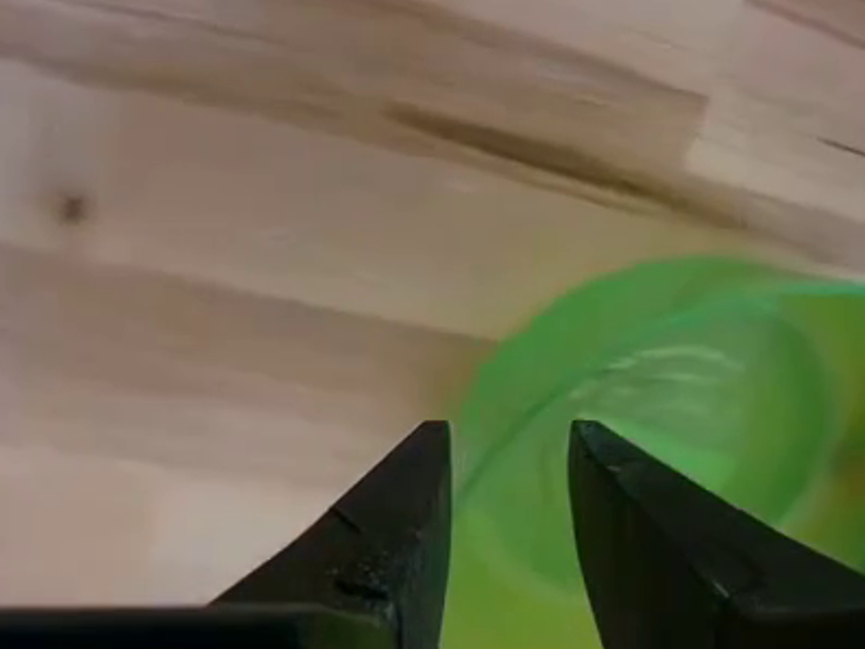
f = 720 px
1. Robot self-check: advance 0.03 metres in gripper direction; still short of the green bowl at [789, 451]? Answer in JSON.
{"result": true}
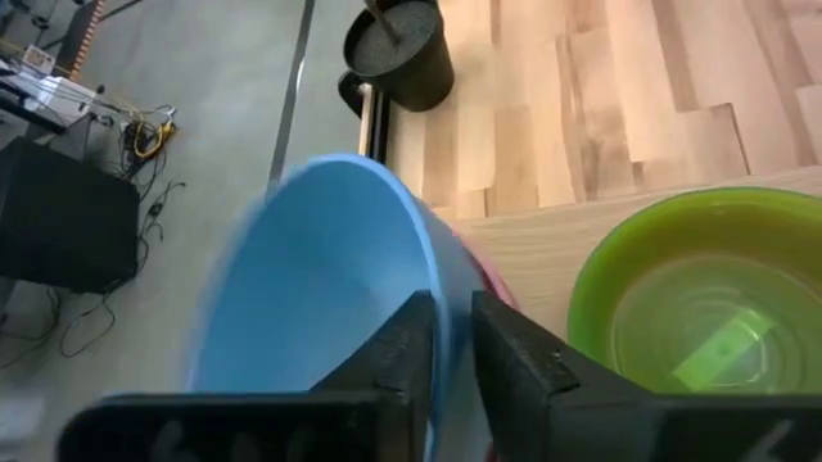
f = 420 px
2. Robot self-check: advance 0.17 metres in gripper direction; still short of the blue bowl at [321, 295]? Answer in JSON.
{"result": false}
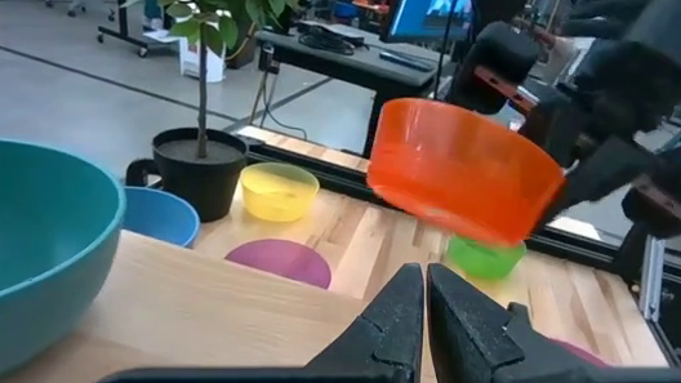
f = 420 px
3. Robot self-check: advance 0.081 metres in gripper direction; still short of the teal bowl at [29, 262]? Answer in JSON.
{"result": true}
